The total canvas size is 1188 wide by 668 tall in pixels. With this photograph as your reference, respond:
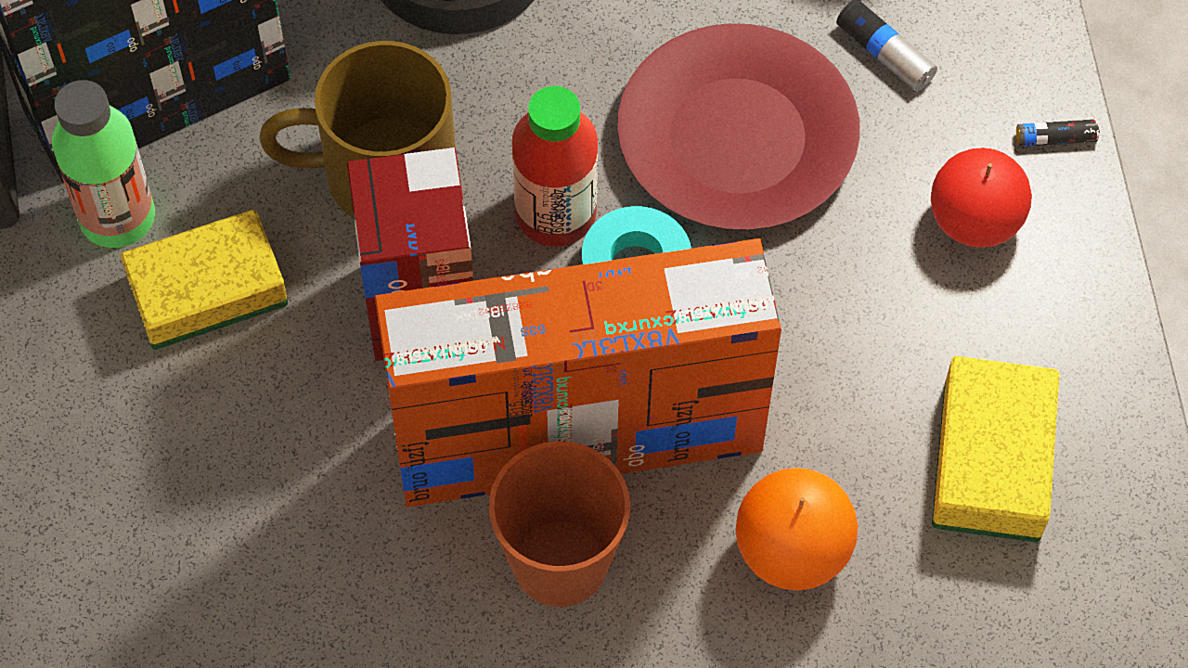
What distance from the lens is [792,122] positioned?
1602 mm

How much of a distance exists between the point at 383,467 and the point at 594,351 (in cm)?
20.0

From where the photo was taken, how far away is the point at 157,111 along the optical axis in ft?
5.16

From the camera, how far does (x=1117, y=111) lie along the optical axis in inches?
94.04

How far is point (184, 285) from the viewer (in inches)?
59.70

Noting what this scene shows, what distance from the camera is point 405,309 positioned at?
136.5 cm

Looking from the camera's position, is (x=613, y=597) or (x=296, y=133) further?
(x=296, y=133)

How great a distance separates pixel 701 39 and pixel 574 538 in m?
0.35

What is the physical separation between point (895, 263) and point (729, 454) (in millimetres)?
168

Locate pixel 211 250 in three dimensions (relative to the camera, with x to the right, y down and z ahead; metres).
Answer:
(-0.230, -0.050, 1.527)

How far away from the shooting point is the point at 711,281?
137.4cm

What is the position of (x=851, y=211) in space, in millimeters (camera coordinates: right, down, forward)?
(160, -76, 1577)

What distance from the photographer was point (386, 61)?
5.071ft

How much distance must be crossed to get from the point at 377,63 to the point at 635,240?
191 millimetres

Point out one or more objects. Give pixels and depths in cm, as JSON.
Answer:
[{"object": "cup", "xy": [560, 520], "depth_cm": 147.4}]

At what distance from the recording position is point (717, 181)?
1582 millimetres

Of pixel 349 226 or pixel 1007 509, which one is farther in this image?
pixel 349 226
